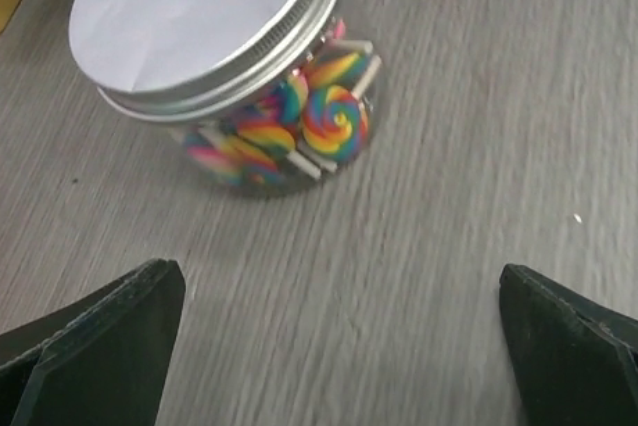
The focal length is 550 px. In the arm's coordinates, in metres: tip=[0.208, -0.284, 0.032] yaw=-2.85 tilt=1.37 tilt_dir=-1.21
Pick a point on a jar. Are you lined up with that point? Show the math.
Jar: pixel (212, 31)
Where the gripper would land if lowered straight down: (364, 296)
Gap right in the image ≈ -0.017 m
Gap up in the image ≈ 0.050 m
Image right, in the arm's axes = (cos(yaw), sin(yaw)) = (cos(-2.85), sin(-2.85)) = (-0.958, -0.287)
Image up, in the arm's axes = (-sin(yaw), cos(yaw)) = (0.287, -0.958)
Move = gap right × image right + gap up × image up = -0.017 × (-0.958, -0.287) + 0.050 × (0.287, -0.958) = (0.031, -0.043) m
New position = tip + move = (0.208, -0.284) + (0.031, -0.043) = (0.239, -0.327) m
Length of the move = √(0.031² + (-0.043)²) = 0.053 m
Lined up (within 0.02 m)? 0.053 ≥ 0.02, so no
